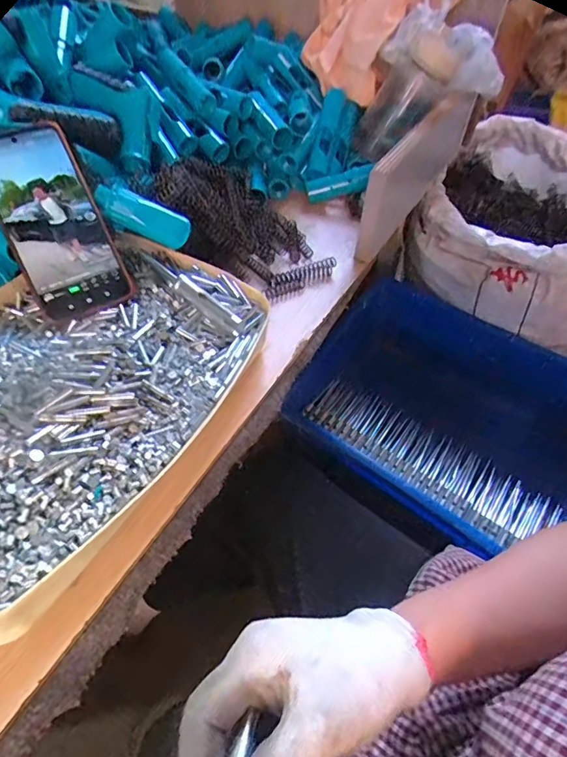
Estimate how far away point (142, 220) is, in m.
0.422
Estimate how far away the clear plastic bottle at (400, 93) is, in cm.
60.9
